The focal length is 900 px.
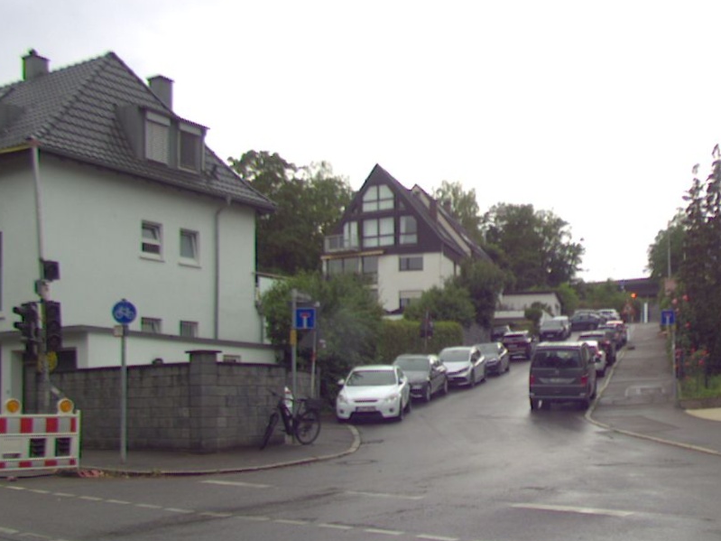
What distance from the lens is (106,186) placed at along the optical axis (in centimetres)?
2821

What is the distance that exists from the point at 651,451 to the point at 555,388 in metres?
10.5

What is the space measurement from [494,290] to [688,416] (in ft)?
100

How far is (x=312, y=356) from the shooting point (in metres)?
28.2

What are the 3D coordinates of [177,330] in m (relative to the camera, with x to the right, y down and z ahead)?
(-5.62, 1.89, 29.58)

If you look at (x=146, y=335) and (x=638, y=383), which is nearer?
(x=146, y=335)

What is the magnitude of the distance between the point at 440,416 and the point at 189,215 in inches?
413

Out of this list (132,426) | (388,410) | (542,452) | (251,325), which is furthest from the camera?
(251,325)

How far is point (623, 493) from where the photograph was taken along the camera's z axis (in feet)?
35.6

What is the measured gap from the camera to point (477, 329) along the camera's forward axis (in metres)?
51.7

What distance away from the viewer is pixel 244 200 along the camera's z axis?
1250 inches

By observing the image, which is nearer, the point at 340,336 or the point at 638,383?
the point at 340,336

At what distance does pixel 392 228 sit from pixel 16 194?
1791 inches

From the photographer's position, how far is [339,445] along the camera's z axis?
20.1 m

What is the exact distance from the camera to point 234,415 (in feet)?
60.3

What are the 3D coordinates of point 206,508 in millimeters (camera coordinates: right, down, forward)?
(-1901, 2893, 11464)

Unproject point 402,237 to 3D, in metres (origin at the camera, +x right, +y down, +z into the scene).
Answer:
(3.38, -2.42, 70.09)

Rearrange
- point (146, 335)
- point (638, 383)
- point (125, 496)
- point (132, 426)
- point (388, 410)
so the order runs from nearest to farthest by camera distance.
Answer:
1. point (125, 496)
2. point (132, 426)
3. point (388, 410)
4. point (146, 335)
5. point (638, 383)

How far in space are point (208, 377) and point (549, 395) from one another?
12.2m

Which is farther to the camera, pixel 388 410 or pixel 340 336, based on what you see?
pixel 340 336

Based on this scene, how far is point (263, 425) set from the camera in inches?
740

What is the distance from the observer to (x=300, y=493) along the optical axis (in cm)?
1256

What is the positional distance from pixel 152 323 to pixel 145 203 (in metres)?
3.55
